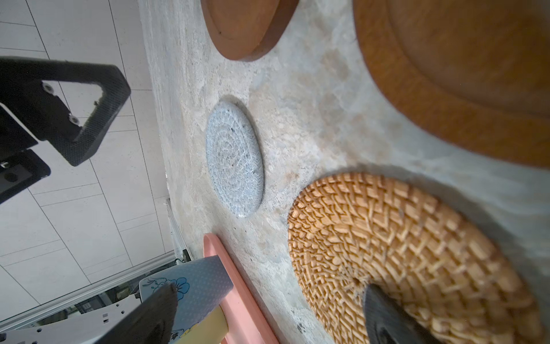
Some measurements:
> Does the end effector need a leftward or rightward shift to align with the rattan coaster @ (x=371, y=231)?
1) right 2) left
1) right
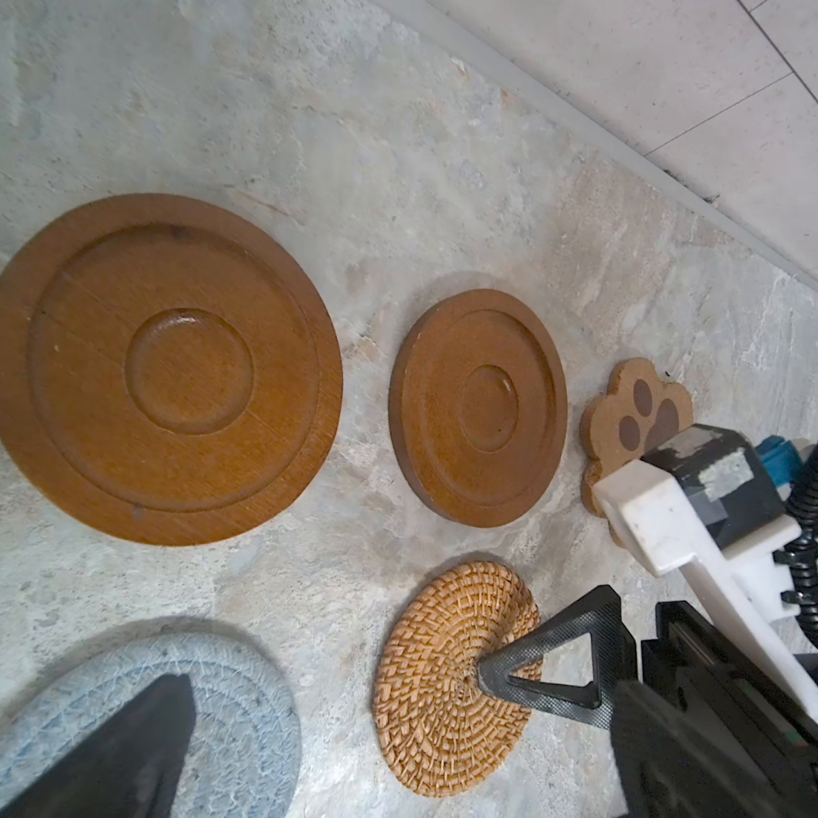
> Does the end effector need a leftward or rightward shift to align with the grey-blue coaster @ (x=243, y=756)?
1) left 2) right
1) left
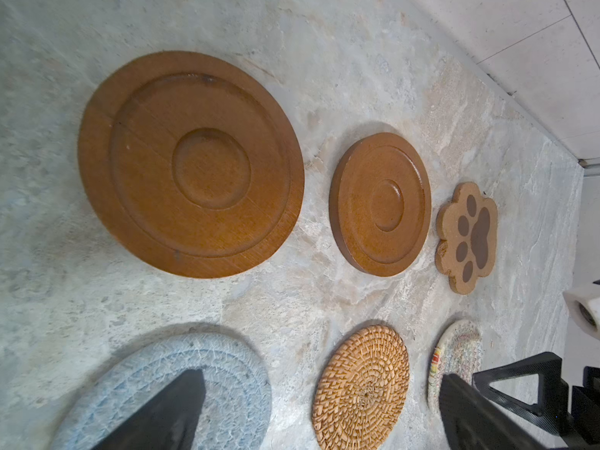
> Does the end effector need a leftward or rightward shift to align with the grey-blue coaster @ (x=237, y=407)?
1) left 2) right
1) left
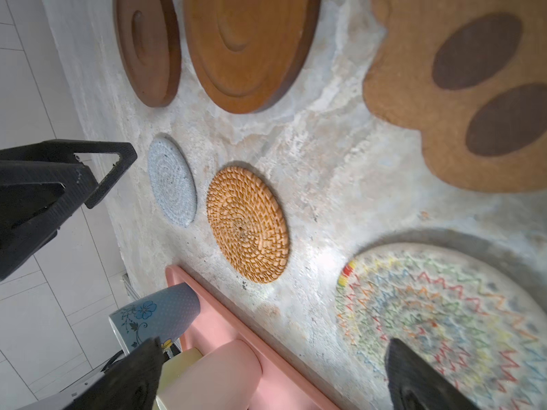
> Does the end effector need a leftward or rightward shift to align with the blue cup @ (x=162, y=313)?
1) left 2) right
1) left
